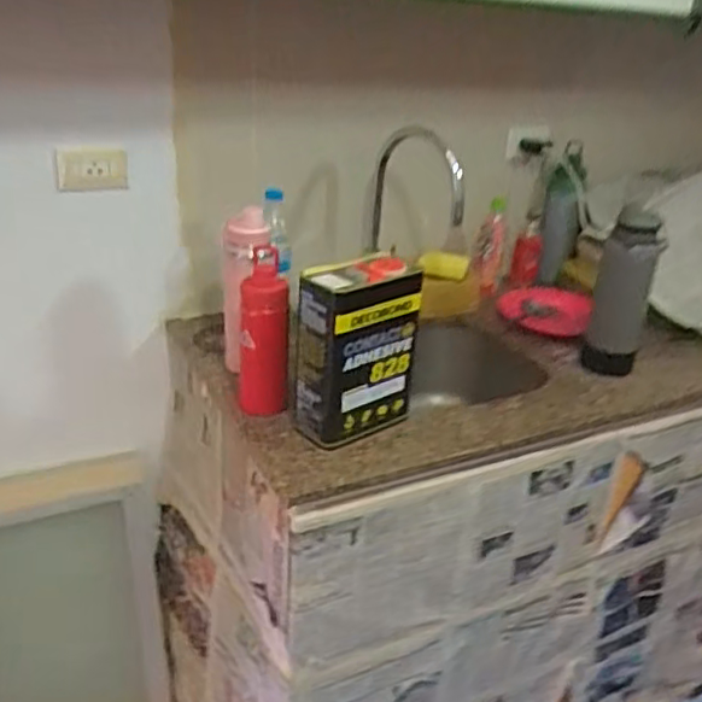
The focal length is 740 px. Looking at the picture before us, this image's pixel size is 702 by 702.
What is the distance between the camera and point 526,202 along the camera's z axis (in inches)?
78.55

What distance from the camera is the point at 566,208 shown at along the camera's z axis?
1.735 m

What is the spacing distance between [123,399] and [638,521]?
1041mm

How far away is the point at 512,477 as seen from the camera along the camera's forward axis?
1.199 metres

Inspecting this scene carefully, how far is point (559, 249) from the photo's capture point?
5.873ft

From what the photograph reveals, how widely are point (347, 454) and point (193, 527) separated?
620 millimetres

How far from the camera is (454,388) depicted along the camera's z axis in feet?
5.513

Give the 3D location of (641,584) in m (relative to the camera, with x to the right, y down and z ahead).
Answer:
(0.613, 0.493, 1.558)

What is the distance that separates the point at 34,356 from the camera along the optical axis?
1.353 metres

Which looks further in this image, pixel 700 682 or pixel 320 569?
pixel 700 682

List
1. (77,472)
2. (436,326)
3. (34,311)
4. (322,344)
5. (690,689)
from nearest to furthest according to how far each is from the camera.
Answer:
(322,344), (34,311), (77,472), (436,326), (690,689)

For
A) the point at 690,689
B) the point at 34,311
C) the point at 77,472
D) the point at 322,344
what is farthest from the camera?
the point at 690,689

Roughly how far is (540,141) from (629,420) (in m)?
0.795

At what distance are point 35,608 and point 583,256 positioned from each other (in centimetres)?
155.0

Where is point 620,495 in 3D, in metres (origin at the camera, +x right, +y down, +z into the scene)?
(0.500, 0.268, 1.369)

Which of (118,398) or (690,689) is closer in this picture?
(118,398)

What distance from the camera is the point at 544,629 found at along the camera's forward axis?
1451 millimetres

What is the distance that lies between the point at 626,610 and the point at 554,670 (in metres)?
0.202

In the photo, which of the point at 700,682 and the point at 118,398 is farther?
the point at 700,682

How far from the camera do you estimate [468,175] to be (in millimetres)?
1817

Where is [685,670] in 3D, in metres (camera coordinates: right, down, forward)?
(0.823, 0.785, 1.814)

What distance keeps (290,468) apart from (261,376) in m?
0.287

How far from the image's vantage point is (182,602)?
158.3cm
